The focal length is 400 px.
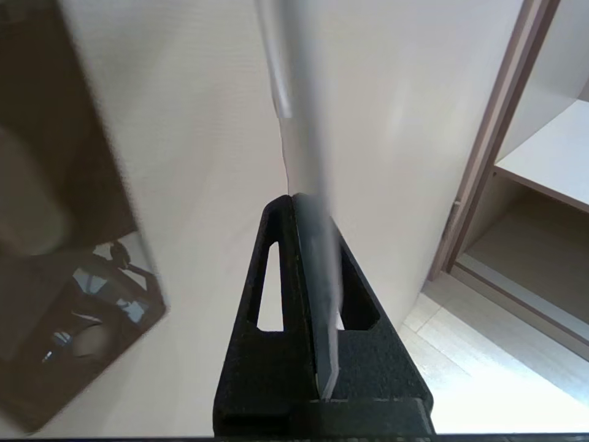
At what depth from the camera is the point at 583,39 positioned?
3.100 feet

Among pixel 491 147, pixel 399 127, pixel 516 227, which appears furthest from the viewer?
pixel 516 227

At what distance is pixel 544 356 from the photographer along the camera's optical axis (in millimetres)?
1031

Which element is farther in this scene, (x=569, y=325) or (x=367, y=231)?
(x=569, y=325)

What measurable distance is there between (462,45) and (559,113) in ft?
2.542

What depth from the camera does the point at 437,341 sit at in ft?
3.479

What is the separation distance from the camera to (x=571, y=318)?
3.621ft

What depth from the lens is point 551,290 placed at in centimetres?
117.5

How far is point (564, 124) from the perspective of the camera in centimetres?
113.2

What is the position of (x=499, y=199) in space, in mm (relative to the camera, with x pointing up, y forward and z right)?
(62, 1185, 580)

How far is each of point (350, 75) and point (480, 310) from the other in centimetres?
97.4

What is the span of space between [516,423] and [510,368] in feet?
0.440

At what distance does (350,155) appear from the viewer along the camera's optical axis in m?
0.406

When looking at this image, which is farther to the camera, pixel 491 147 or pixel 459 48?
pixel 491 147

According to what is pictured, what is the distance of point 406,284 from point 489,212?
0.412 metres

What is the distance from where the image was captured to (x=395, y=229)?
66.6 cm

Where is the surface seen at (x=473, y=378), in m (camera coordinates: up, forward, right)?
(-0.381, 0.993, 0.431)
